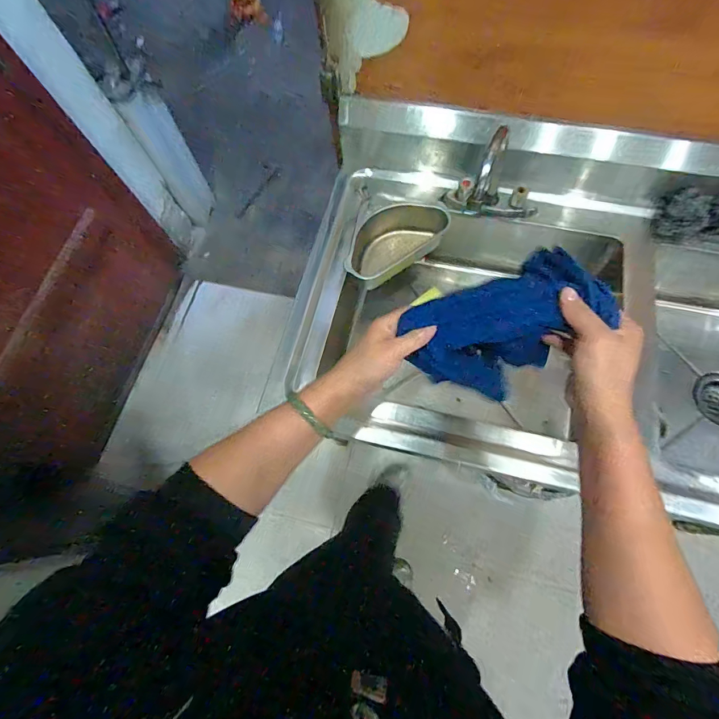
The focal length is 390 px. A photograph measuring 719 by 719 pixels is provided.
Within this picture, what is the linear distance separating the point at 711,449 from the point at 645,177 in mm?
571

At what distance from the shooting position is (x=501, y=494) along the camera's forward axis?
42.04 inches

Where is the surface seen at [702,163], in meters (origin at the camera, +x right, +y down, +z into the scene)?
(0.592, -0.338, 0.646)

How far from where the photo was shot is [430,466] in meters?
1.259

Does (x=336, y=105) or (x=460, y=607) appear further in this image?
(x=460, y=607)

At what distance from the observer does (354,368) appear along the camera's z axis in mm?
384

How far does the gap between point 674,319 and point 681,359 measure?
143 mm

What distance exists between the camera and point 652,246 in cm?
74.1

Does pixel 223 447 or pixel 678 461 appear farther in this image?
pixel 678 461

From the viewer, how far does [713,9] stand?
0.554 meters

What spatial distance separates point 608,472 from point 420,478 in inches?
38.70

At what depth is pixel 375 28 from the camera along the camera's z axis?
584mm

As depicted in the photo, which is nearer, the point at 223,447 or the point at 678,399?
the point at 223,447

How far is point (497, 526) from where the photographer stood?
1.157 m

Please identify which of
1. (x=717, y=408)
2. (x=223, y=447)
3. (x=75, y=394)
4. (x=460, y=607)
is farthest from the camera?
(x=460, y=607)

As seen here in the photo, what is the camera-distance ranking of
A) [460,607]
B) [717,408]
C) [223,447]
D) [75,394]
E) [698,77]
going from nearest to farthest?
[75,394] → [223,447] → [698,77] → [717,408] → [460,607]

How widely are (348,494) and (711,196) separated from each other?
114.6 centimetres

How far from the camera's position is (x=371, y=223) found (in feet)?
2.486

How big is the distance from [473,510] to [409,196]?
3.099ft

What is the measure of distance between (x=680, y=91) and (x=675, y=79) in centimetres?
2.1

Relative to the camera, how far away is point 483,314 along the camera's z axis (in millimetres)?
383

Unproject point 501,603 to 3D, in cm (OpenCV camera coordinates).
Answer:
(39.9, 68.6, 109.6)

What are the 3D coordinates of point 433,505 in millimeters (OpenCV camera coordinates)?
(241, 470, 1254)
